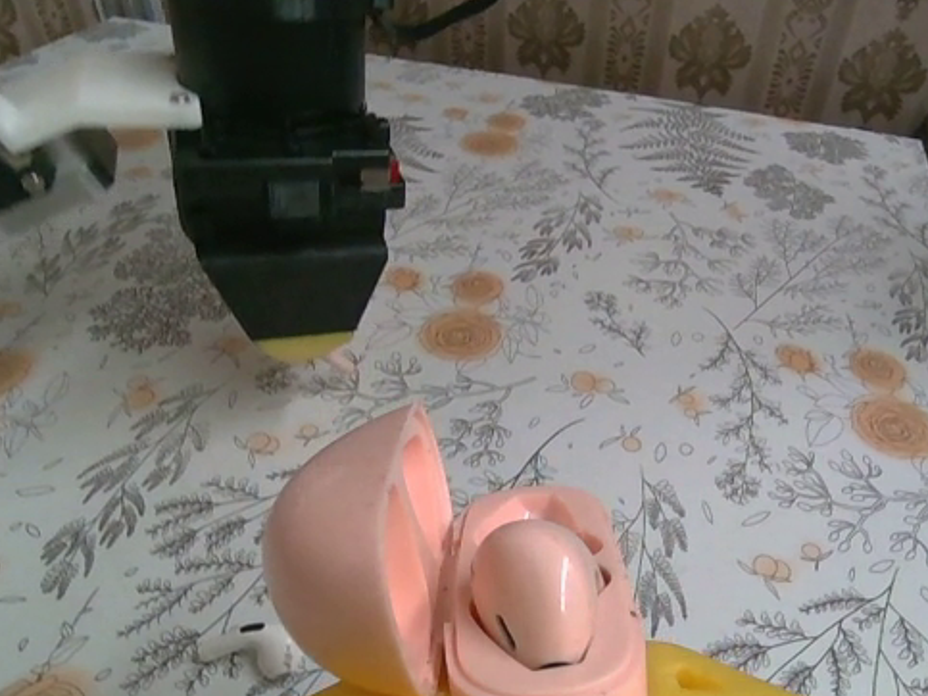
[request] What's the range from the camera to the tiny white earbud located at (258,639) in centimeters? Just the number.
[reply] 22.7
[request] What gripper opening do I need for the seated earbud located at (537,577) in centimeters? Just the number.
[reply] 1.2
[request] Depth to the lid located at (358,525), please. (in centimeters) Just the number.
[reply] 6.8
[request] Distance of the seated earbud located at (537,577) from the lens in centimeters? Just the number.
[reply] 7.2
